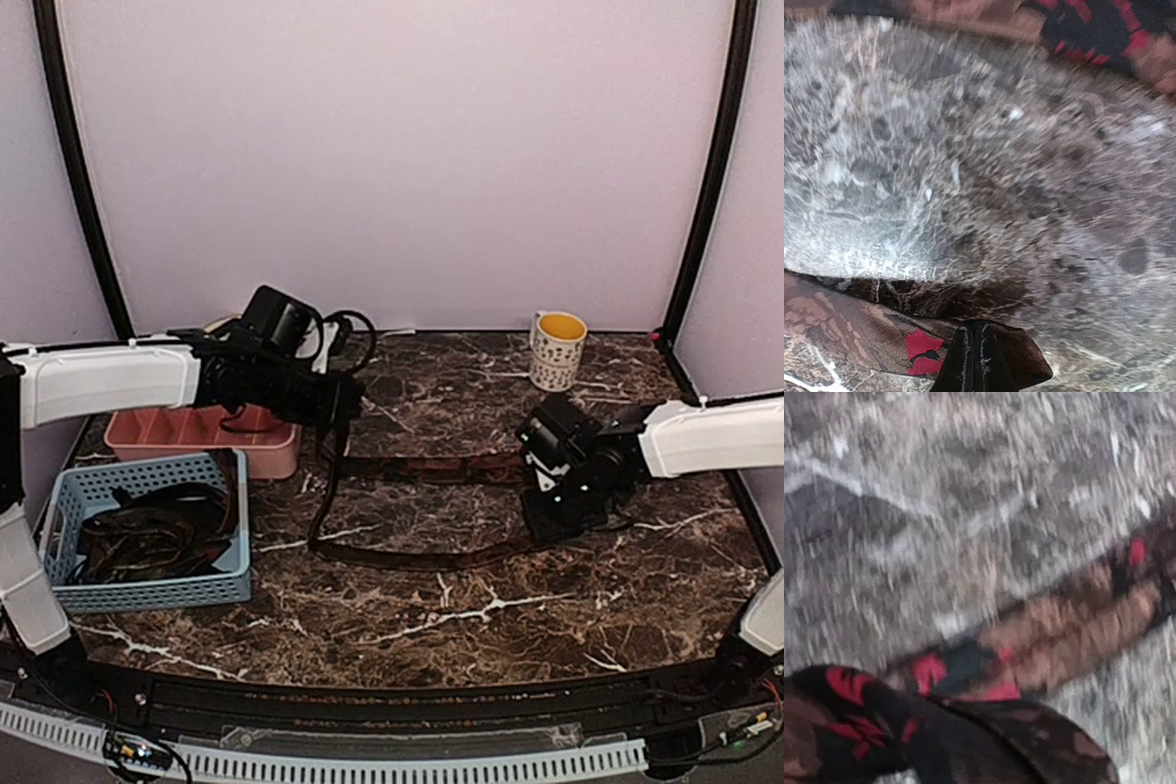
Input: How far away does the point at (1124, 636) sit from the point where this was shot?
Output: 27.4 centimetres
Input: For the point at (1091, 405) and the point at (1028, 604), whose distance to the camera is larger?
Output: The point at (1091, 405)
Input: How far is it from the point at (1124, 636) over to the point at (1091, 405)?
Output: 15.0 centimetres
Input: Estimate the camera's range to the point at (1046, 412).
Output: 29.6 centimetres
